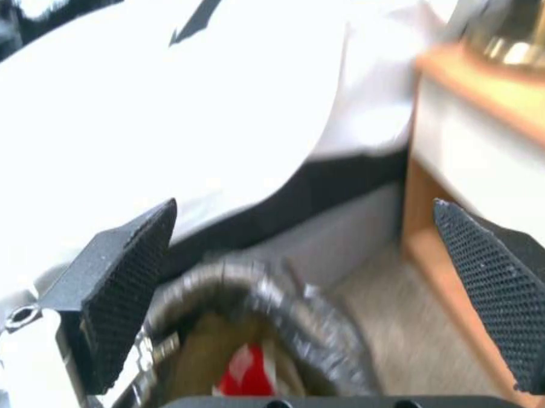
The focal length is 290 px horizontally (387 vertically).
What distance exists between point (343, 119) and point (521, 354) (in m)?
0.52

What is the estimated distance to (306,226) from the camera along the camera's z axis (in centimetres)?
69.8

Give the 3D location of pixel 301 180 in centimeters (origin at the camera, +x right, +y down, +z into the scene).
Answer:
(6.2, -3.8, 61.5)

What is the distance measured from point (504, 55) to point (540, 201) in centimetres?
18.4

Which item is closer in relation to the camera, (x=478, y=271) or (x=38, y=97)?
(x=478, y=271)

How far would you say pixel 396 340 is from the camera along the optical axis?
2.217 ft

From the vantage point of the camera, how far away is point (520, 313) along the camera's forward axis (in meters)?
0.08

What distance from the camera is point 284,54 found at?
0.48 meters

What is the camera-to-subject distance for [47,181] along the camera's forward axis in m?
0.48

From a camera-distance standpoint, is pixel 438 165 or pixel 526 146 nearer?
pixel 526 146

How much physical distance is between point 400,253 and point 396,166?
0.21 meters

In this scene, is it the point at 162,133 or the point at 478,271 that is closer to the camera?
the point at 478,271

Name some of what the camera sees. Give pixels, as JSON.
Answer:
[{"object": "red packet", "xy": [248, 376]}]

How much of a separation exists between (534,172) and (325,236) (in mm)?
396

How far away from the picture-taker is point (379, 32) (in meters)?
0.51

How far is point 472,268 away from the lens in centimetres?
9.7

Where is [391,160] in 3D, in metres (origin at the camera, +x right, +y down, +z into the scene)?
(0.270, -0.073, 0.654)

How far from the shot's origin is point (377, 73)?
0.54 metres
